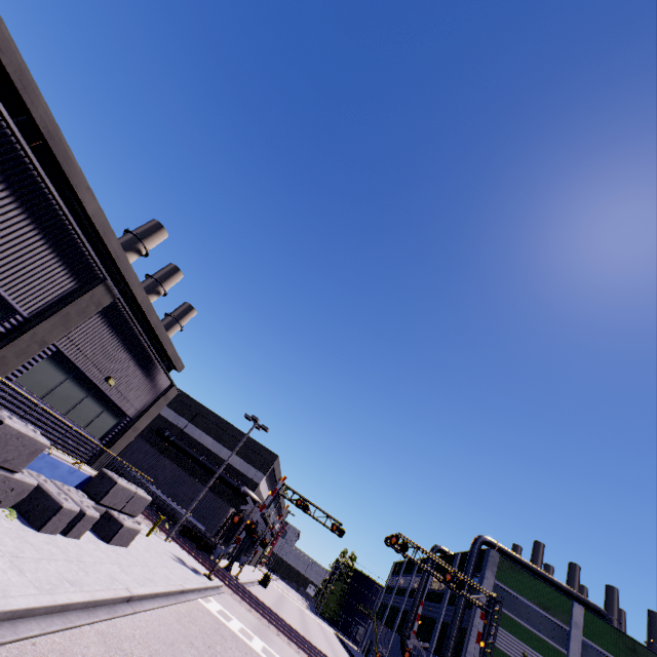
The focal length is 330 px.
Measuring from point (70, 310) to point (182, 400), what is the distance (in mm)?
31841

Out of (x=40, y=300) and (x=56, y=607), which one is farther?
(x=40, y=300)

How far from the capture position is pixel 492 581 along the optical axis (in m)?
31.5

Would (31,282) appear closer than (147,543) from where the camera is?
Yes

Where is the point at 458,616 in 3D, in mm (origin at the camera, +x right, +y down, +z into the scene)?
(12051, 26721, 30484)

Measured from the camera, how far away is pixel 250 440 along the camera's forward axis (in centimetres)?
3766

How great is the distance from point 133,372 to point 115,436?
3698 millimetres

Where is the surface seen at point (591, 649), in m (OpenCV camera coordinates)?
(23.57, 28.72, 29.41)

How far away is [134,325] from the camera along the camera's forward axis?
13.8 metres

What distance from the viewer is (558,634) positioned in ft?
97.8

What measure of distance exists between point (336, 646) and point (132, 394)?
46899mm

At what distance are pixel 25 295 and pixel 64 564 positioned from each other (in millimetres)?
7532

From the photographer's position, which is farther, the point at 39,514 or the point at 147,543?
the point at 147,543

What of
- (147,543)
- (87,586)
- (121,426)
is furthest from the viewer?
(147,543)

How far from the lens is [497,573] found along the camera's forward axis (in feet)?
105

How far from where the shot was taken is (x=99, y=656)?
683cm

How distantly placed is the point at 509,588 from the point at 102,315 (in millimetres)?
40994

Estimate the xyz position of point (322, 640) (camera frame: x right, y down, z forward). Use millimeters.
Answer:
(-649, 35833, 37781)

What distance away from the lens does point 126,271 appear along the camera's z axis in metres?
20.8

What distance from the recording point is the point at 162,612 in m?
11.4

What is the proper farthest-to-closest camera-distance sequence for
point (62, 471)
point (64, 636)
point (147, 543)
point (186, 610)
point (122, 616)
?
point (147, 543) → point (186, 610) → point (62, 471) → point (122, 616) → point (64, 636)

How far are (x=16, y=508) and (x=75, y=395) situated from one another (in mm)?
4359

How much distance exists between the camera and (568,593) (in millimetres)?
32219
